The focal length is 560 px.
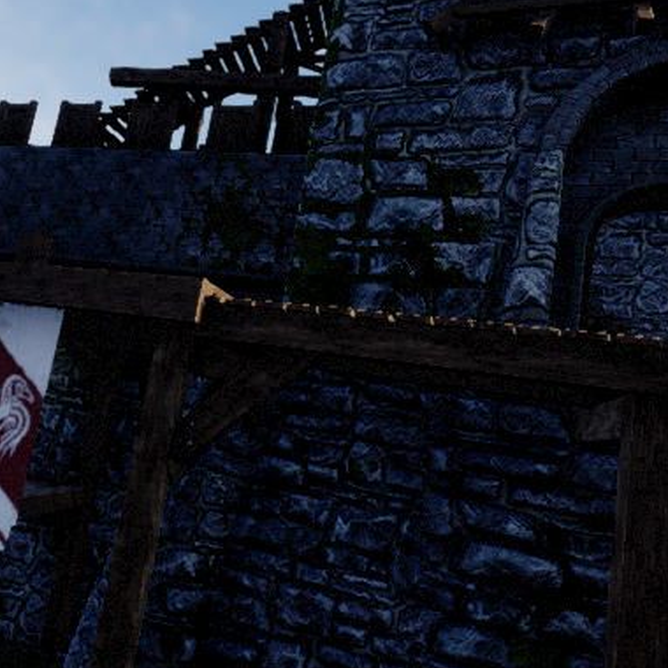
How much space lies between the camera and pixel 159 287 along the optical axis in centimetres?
527

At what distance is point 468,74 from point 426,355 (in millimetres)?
5342

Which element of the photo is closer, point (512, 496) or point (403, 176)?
point (512, 496)

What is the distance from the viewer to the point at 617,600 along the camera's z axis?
4259 mm

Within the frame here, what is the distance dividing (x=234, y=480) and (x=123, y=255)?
20.2 feet

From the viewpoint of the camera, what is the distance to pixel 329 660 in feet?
20.7

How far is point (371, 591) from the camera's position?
6.54m

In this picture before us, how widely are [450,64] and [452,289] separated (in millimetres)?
3343

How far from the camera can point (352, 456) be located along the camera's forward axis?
7092 mm

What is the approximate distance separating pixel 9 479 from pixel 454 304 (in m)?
5.82

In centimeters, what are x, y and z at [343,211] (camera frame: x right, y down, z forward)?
(9, -179, 831)

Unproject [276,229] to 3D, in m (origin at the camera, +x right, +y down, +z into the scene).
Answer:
(-1.15, -2.01, 10.75)

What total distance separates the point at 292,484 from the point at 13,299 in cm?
397

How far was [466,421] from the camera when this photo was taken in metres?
6.99

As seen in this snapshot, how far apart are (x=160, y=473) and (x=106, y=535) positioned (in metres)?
6.76

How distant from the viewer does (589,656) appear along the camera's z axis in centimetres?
606

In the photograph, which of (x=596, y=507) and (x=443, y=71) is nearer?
(x=596, y=507)

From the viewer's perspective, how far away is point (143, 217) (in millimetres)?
11181

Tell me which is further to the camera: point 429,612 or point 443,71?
point 443,71

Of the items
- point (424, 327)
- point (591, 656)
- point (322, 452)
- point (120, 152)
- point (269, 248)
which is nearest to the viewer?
point (424, 327)

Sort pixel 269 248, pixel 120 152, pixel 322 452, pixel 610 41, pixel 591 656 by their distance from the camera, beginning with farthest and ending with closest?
pixel 120 152, pixel 269 248, pixel 610 41, pixel 322 452, pixel 591 656

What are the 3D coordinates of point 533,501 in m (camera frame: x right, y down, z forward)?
(2.12, 1.84, 6.58)

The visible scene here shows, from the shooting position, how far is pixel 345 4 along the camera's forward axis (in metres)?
9.02
